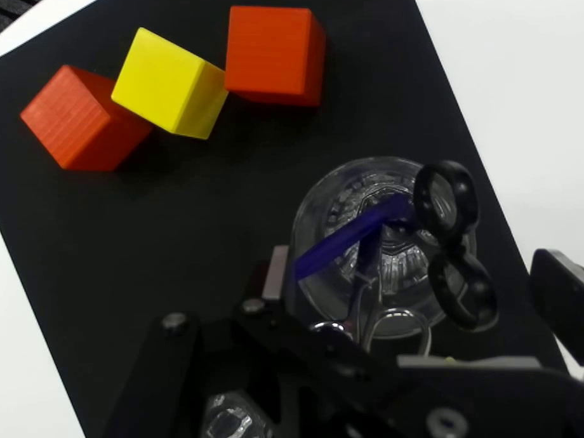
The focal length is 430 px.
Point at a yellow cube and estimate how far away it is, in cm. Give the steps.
Position in the image: (169, 86)
Opposite edges: (152, 122), (189, 52)
Apparent size = √((189 − 152)² + (122 − 52)²) = 79 px
True size ≈ 4.9 cm
Distance = focal length × true size / apparent size = 430 × 4.9 / 79 = 26.7 cm
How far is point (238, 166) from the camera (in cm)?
31.8
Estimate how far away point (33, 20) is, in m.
0.342
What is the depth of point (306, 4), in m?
0.301
